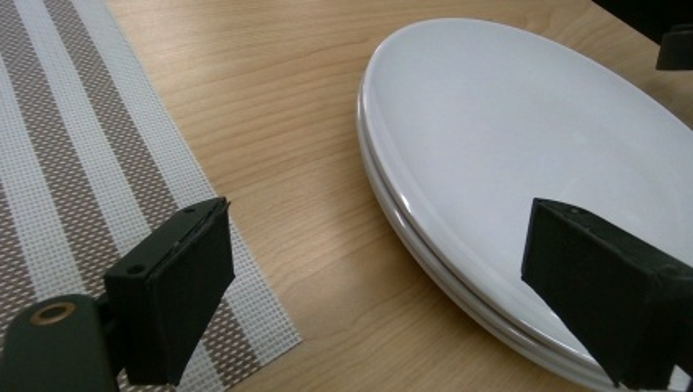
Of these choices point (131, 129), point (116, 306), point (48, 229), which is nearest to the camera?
point (116, 306)

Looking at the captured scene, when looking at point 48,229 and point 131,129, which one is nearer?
point 48,229

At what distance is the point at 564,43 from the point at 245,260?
0.347 meters

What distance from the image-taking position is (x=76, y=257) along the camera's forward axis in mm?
110

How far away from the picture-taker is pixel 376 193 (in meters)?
0.132

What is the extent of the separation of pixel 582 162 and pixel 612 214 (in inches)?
1.23

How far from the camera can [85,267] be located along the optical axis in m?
0.109

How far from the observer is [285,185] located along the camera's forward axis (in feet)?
0.480

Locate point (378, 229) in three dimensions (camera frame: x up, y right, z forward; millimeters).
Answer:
(-14, 14, 146)

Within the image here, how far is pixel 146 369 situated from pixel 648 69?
449 millimetres

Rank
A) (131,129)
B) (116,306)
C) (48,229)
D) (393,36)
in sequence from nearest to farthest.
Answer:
(116,306), (48,229), (131,129), (393,36)

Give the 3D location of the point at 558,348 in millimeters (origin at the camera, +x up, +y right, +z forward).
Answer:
(-43, 59, 97)

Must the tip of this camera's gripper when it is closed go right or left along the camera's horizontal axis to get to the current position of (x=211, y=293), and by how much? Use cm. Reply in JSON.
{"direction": "left", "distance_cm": 4.1}

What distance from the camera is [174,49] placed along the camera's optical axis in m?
0.176

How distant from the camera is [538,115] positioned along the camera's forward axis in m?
0.195

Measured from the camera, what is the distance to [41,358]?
48mm

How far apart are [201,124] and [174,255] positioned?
102 millimetres

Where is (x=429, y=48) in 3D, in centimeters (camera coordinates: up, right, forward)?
(7.6, 4.3, 18.2)

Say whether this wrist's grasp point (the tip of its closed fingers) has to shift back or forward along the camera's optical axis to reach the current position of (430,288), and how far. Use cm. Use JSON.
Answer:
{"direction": "forward", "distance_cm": 2.4}

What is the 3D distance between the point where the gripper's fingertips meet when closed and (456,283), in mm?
34

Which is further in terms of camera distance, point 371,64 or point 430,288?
point 371,64

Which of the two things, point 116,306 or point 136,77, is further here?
point 136,77

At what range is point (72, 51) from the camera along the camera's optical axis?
0.520 ft

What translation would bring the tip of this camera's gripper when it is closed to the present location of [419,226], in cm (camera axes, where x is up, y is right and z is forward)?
(-0.3, 1.3, 0.3)

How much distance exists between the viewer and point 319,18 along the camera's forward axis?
0.229 m

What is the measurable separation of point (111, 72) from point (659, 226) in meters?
0.267

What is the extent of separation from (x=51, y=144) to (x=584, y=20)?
46.0cm
